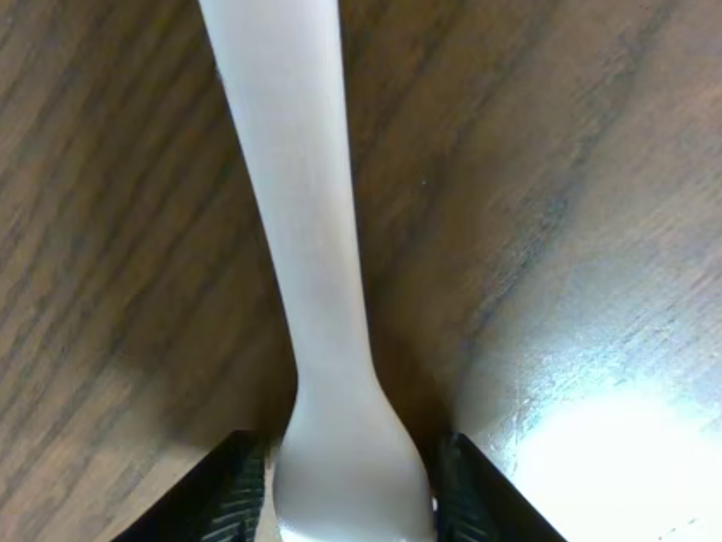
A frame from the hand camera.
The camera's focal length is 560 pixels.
> I need to know: is pixel [513, 517] over 0.11m from the camera?
[A] No
[B] Yes
A
> Need depth of pixel [514, 110] from the camera.
[A] 0.079m
[B] 0.136m
A
> Estimate depth: pixel [497, 73].
[A] 0.078m
[B] 0.131m
A
> Estimate depth: pixel [93, 93].
[A] 0.133m
[B] 0.212m
[C] 0.338m
[D] 0.083m
D
> Need depth of pixel [66, 9] from the camera.
[A] 0.175m
[B] 0.080m
[C] 0.037m
[D] 0.017m
B
